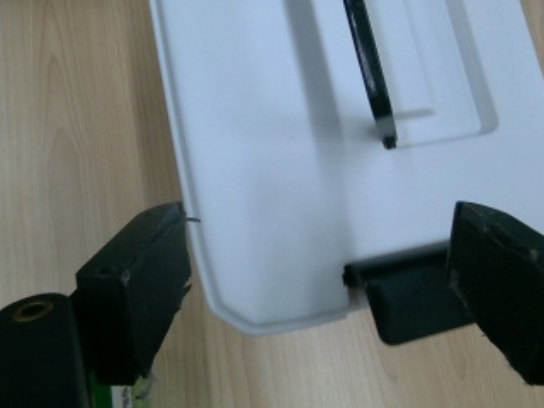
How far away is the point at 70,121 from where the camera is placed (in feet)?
0.942

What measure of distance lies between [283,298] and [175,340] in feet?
0.532

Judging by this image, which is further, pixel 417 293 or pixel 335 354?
pixel 335 354

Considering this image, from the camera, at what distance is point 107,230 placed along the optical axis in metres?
0.278

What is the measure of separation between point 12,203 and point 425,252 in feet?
0.922

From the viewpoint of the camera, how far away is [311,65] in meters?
0.157

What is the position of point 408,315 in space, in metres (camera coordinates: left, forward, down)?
(-0.049, 0.129, 0.040)

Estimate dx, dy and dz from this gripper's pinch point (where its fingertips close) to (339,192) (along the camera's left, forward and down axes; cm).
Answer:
(-1.4, 3.8, -1.1)

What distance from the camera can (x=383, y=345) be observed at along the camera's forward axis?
289 millimetres

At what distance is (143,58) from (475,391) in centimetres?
38.1

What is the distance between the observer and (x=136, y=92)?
0.973 ft

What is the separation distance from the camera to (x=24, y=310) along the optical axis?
65 millimetres

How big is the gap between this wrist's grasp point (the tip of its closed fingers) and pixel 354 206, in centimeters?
4.3

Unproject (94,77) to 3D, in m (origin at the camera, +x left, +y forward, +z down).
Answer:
(0.139, 0.295, -0.099)

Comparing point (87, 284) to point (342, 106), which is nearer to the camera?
point (87, 284)

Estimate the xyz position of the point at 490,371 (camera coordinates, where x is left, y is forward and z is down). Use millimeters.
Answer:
(-180, 295, 138)

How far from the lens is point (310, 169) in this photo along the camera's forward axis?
0.150 m

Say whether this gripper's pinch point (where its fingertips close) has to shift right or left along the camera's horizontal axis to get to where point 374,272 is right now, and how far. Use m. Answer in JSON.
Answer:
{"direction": "right", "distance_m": 0.024}

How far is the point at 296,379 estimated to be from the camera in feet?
0.910

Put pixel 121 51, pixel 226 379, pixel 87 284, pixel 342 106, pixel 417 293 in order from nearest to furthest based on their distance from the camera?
pixel 87 284 < pixel 417 293 < pixel 342 106 < pixel 226 379 < pixel 121 51

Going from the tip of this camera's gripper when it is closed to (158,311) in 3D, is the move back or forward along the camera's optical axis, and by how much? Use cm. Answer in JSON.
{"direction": "back", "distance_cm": 3.3}

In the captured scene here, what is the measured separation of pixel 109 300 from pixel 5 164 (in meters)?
0.273

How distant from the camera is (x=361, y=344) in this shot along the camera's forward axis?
0.287m

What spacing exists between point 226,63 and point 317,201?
68 millimetres

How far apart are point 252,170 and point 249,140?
0.042 ft

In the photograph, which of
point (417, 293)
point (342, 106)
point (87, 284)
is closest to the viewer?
point (87, 284)
